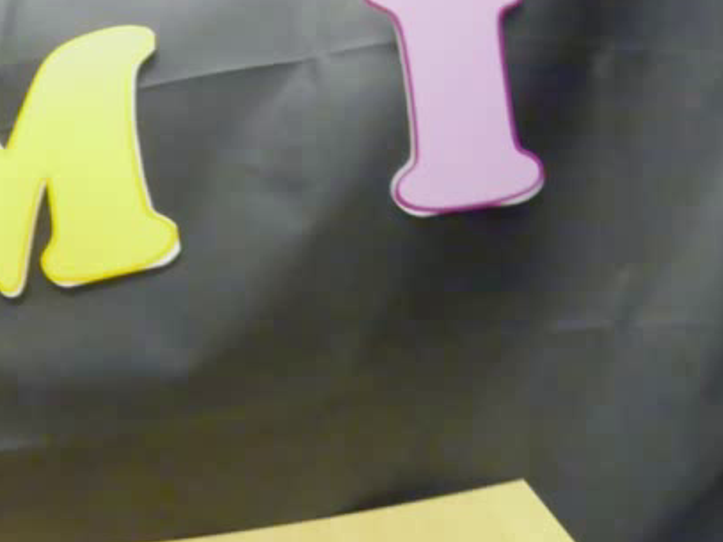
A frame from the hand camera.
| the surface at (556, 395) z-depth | 24.2 in |
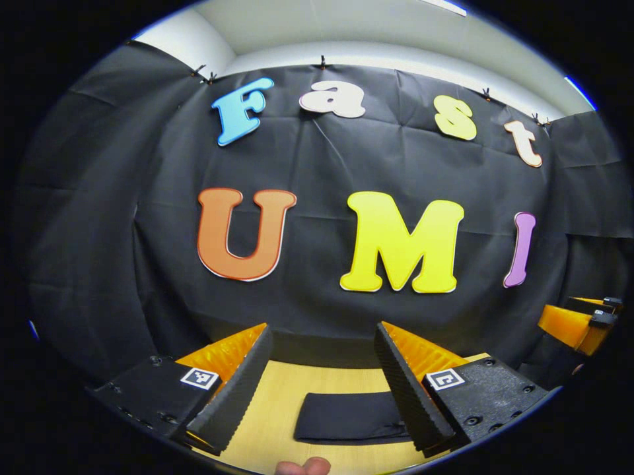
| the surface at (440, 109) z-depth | 20.5 in |
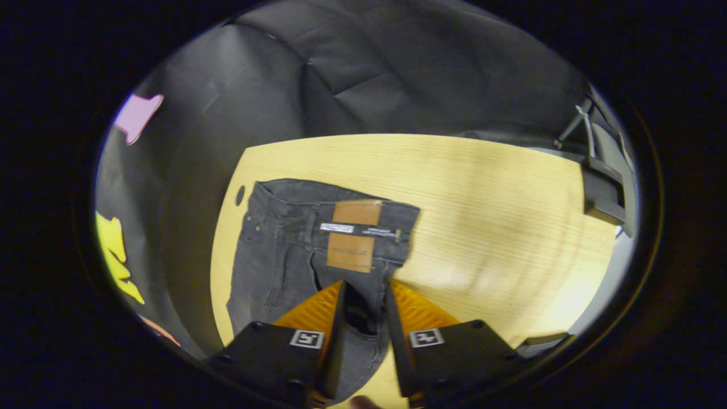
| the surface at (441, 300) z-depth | 3.3 in |
